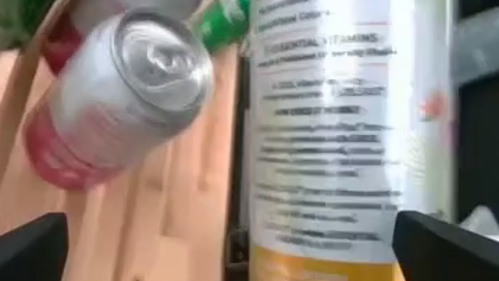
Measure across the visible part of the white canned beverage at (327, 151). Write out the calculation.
True size ≈ 5.3 cm
Opposite edges: (250, 151), (452, 151)
Apparent size = 452 - 250 = 202 px
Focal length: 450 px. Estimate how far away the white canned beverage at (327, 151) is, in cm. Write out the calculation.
Depth = focal length * true size / apparent size = 450 * 5.3 / 202 = 11.8 cm
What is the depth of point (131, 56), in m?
0.204
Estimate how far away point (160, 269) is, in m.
0.318
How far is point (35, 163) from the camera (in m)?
0.277
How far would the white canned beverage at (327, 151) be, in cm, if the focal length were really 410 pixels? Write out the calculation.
Depth = focal length * true size / apparent size = 410 * 5.3 / 202 = 10.8 cm
